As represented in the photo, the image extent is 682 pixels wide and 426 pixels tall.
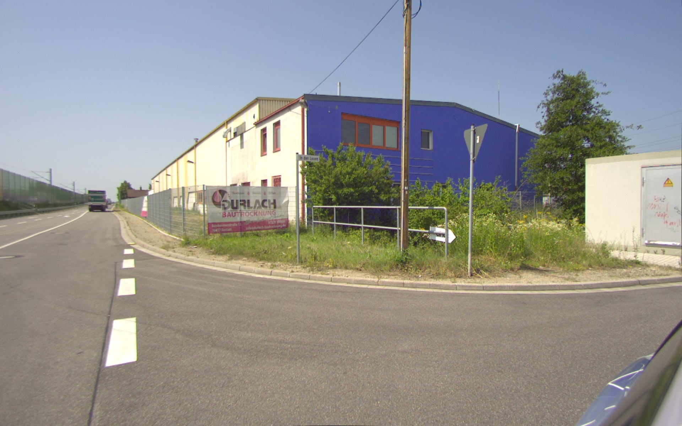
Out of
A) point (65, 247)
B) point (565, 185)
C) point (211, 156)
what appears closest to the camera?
point (65, 247)

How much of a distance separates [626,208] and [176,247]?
47.7 ft

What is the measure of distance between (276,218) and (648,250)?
12.5 meters

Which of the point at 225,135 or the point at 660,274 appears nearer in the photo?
the point at 660,274

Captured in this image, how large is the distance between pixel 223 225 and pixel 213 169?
23.0 meters

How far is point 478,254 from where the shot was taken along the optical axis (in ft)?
29.6

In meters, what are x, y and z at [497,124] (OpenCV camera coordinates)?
(11.52, -5.80, 25.22)

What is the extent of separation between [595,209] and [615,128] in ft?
48.5

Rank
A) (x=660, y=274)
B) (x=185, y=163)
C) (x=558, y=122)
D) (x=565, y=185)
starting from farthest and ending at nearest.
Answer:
1. (x=185, y=163)
2. (x=558, y=122)
3. (x=565, y=185)
4. (x=660, y=274)

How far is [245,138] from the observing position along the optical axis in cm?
2538

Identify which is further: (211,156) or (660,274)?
(211,156)

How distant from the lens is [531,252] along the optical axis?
927cm

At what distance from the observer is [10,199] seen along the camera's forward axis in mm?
53397

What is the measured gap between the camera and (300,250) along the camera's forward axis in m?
9.70

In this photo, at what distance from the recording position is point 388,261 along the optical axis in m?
8.12

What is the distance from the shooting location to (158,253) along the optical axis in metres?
11.3

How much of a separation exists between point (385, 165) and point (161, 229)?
1284cm

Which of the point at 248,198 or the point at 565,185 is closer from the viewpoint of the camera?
the point at 248,198

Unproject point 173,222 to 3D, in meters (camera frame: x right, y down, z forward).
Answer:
(-7.43, 0.59, 16.11)

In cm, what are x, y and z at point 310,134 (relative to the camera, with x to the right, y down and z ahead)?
(-126, -352, 1738)

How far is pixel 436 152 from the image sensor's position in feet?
72.0

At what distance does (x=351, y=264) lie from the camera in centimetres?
811

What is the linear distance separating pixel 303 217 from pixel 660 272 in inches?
517
